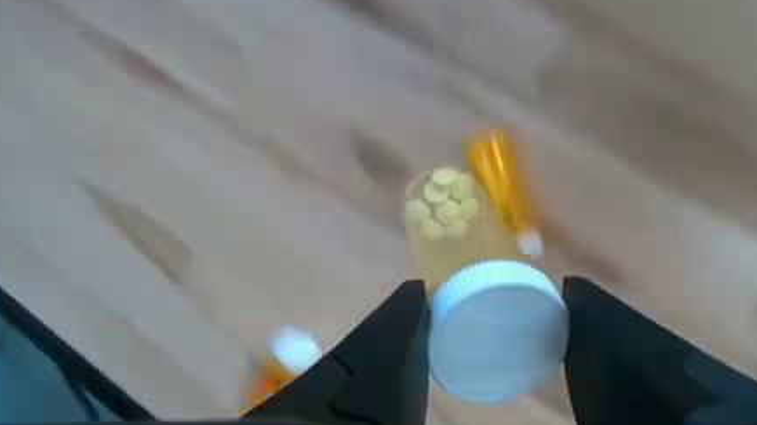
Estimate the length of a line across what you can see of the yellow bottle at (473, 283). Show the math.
Real size ~ 2.0 cm
Edge pixels: (427, 292), (542, 272)
Size in pixels = sqrt((542 - 427)**2 + (292 - 272)**2) = 117 px
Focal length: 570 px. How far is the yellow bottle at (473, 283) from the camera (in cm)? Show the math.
Distance = focal length * real size / size in pixels = 570 * 2.0 / 117 = 9.7 cm
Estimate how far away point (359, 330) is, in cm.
8.2
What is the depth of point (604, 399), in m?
0.08
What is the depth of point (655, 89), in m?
0.27
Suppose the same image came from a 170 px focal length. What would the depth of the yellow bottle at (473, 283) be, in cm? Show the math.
Distance = focal length * real size / size in pixels = 170 * 2.0 / 117 = 2.9 cm
